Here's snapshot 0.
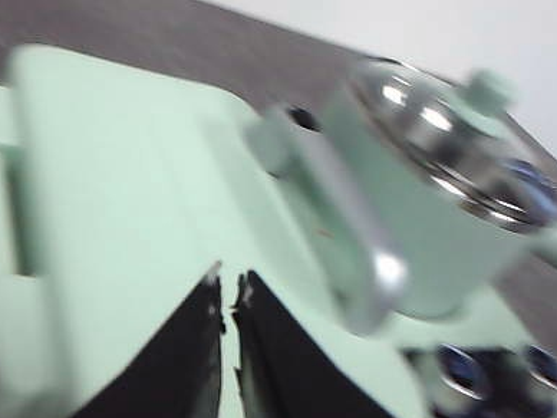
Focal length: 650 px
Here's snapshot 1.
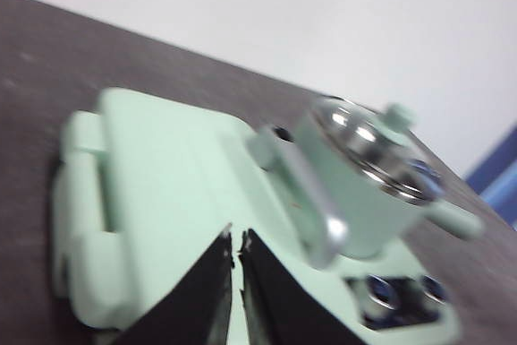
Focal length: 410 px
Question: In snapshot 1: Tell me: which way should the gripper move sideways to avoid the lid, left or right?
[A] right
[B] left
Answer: B

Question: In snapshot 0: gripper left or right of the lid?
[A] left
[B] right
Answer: A

